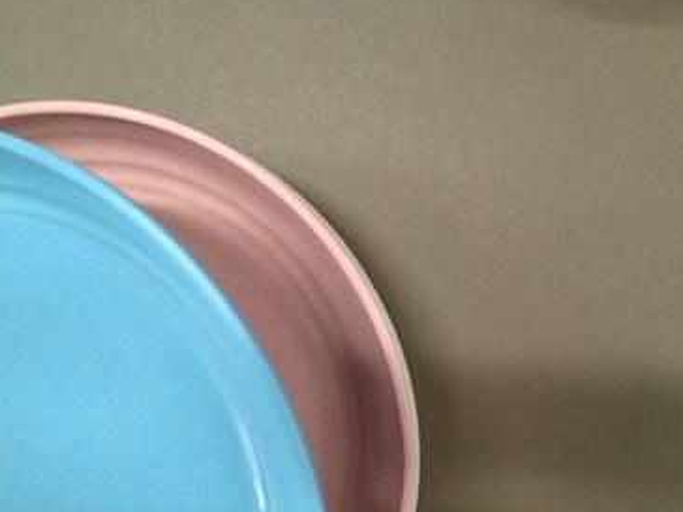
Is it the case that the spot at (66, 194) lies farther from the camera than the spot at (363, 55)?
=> No.
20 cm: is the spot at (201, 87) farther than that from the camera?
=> Yes.
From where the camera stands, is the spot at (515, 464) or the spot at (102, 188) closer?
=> The spot at (102, 188).
